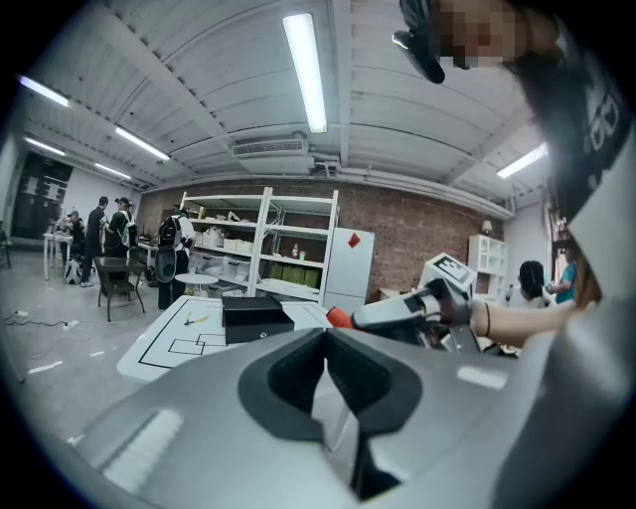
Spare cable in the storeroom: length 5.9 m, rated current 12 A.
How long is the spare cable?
The spare cable is 5.9 m long.
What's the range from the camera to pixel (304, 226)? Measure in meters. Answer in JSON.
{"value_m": 2.58}
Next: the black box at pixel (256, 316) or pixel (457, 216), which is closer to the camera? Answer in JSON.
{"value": "black box at pixel (256, 316)"}
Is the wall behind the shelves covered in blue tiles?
No, it's brick.
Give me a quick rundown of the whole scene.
A wide fisheye view from behind a grey gripper with dark jaws looks out over a white table with black line markings and a black box on it. Behind it are white shelving, a brick wall and several people standing around the room. Long bright lights hang from a white ceiling, and someone's arm reaches in from the right.
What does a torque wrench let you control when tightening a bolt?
The tightening torque applied.
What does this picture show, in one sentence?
It's a fisheye shot from a gripper in a workshop-like room, with a marked white table in front and people and shelves in the background.
